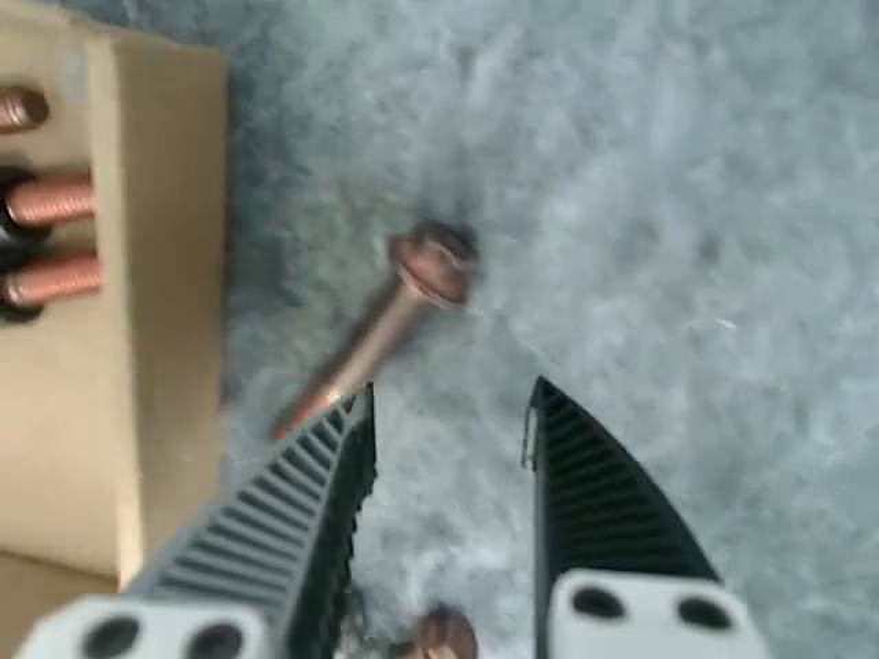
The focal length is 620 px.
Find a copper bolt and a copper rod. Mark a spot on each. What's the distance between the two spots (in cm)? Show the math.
Copper bolt: at (22, 106), depth ≈ 14.6 cm
Copper rod: at (52, 199), depth ≈ 15.0 cm
Gap across the image ≈ 2.1 cm
Depth gap = 15.0 - 14.6 = 0.4 cm
Distance = √(gap across the image² + depth gap²) = √(2.1² + 0.4²) = 2.1 cm
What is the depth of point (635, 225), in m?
0.137
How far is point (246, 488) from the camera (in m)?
0.096
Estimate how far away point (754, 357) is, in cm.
13.9
